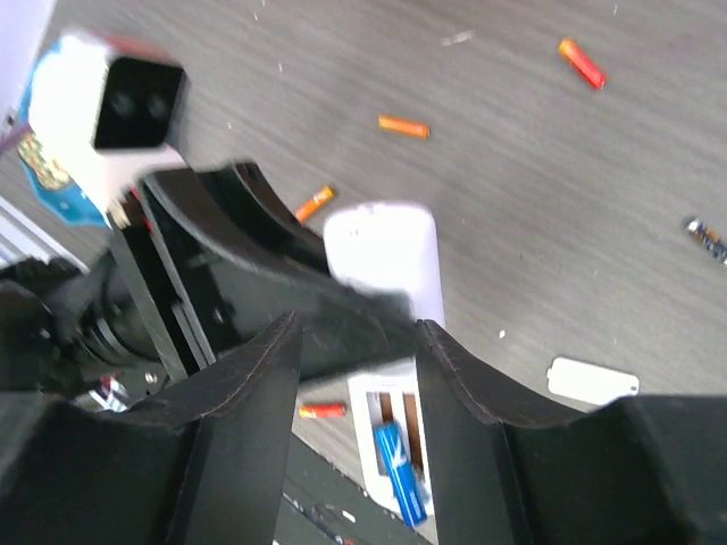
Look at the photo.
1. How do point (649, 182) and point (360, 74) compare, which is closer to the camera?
point (649, 182)
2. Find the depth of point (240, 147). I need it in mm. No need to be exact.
419 millimetres
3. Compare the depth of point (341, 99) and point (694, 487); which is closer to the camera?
point (694, 487)
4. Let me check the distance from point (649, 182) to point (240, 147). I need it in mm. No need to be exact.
342 millimetres
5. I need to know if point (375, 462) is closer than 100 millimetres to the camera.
no
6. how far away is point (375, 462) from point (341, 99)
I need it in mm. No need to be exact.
302 millimetres
